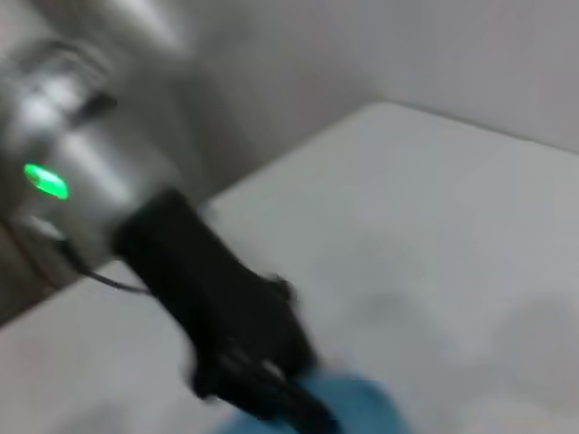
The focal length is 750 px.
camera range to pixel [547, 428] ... 0.425 m
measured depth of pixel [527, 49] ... 0.623 m
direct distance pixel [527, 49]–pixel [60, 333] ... 0.485 m
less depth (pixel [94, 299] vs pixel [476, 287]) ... pixel [476, 287]
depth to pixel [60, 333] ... 0.709 m
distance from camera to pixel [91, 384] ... 0.621 m
